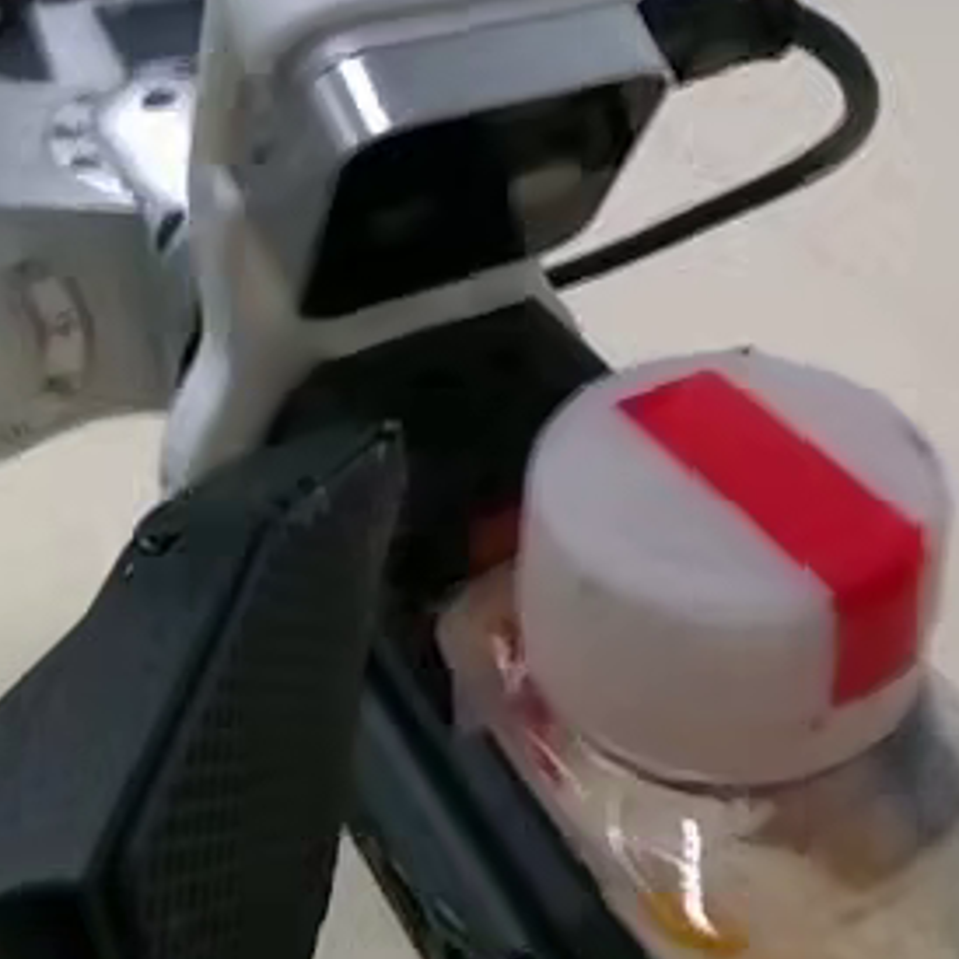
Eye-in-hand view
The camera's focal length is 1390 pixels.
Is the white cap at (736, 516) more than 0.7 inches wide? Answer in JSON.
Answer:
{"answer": true}
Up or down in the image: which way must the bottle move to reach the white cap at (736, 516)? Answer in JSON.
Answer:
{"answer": "up"}
